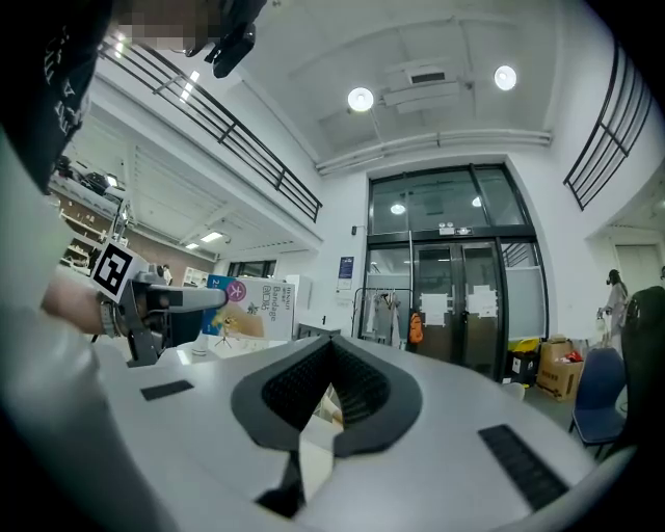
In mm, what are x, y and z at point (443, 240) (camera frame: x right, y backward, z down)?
(2034, -2572, -384)

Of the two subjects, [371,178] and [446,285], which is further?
[371,178]

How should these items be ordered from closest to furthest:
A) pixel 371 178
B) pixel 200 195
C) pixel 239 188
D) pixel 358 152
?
pixel 239 188
pixel 200 195
pixel 358 152
pixel 371 178

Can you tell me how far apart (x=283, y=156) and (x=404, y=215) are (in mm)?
2921

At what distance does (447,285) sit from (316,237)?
2.75 metres

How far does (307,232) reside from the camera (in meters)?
3.18

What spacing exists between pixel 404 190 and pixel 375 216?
3.140ft

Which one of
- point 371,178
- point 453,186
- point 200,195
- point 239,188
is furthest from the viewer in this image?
point 371,178

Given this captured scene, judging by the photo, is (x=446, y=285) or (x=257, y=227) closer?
(x=446, y=285)

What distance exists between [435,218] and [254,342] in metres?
4.55

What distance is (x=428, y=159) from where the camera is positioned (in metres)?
2.90

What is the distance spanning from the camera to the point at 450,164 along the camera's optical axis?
2.84 m

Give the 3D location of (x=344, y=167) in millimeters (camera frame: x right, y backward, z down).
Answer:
(286, -3768, -2445)

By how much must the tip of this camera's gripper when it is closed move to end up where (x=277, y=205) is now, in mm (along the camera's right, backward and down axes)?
(-919, -2361, -988)

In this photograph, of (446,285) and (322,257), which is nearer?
(446,285)

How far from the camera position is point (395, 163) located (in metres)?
3.30

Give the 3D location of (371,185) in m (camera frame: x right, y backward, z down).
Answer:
(0.990, -3.824, -1.978)

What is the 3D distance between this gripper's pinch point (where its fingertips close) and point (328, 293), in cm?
303.2

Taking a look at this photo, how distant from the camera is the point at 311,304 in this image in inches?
125.48

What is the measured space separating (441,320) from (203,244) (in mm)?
7079

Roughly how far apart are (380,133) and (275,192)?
11.166ft

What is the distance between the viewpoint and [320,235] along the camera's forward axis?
3.50m

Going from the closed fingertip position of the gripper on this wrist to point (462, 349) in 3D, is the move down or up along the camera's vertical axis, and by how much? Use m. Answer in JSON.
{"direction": "down", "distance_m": 1.360}

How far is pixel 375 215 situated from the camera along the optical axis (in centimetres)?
351.5

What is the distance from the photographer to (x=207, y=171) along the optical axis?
1.48m

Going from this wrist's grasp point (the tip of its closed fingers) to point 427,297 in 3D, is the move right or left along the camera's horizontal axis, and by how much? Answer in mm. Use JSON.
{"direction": "right", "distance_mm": 1632}

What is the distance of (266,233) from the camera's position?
142.22 inches
